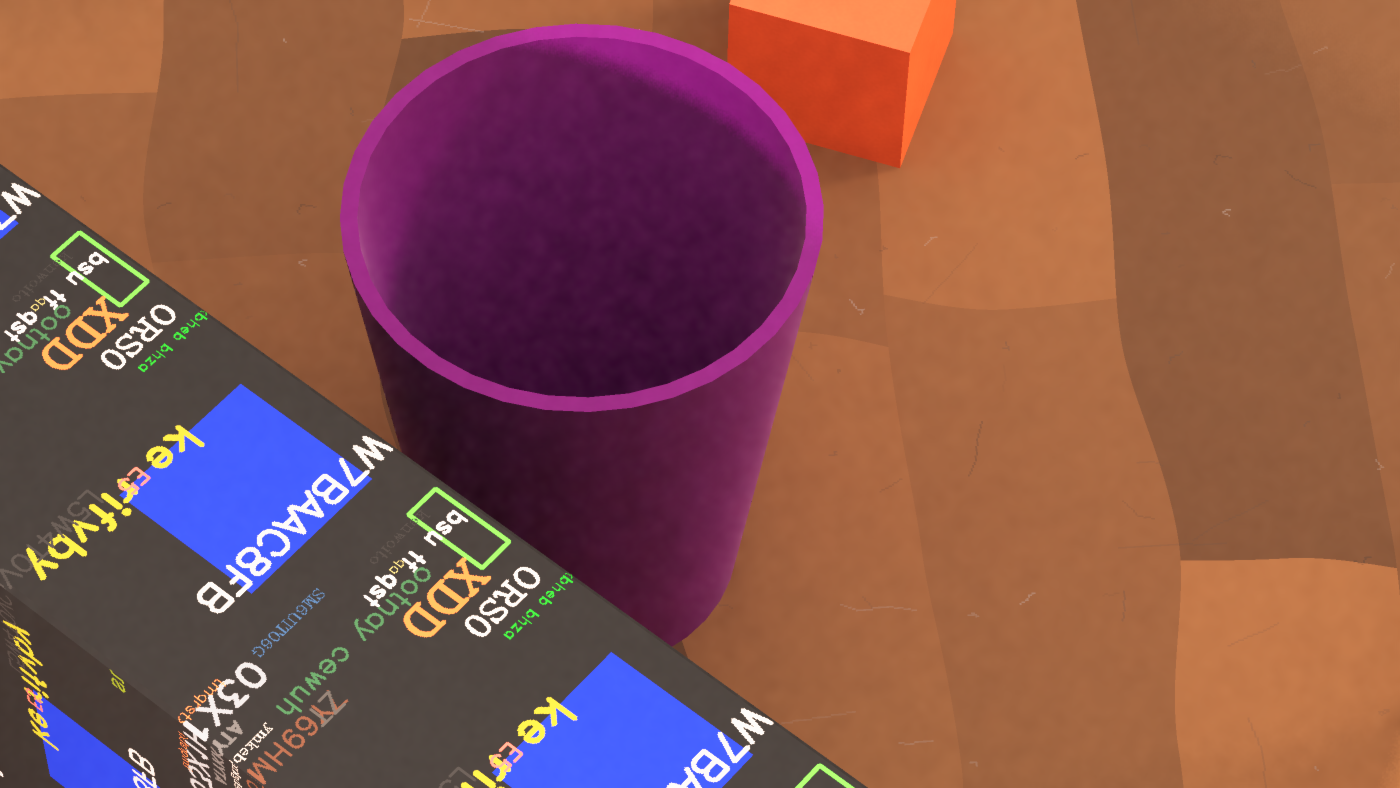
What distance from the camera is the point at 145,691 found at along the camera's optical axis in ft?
2.160

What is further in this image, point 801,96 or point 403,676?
point 801,96

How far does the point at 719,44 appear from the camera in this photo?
0.955m

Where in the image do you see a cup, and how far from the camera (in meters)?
(589, 284), 0.869 meters

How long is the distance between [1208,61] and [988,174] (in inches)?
2.20

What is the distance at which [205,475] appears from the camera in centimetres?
67.9

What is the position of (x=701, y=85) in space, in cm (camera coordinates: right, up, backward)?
(0.0, 5.5, -82.1)

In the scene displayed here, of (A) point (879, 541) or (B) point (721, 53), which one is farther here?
(B) point (721, 53)

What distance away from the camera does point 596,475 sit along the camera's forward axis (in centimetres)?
79.6

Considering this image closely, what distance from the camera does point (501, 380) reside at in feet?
2.894

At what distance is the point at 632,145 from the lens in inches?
33.06

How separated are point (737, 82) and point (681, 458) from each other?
69mm

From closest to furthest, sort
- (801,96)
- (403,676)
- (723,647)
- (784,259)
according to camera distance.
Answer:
(403,676) → (784,259) → (723,647) → (801,96)

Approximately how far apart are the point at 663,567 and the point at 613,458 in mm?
51

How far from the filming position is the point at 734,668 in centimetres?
87.0

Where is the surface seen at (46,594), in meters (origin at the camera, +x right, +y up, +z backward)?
(-0.095, -0.029, -0.667)

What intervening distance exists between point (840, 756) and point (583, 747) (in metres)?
0.211

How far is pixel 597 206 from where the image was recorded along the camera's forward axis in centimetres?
85.3
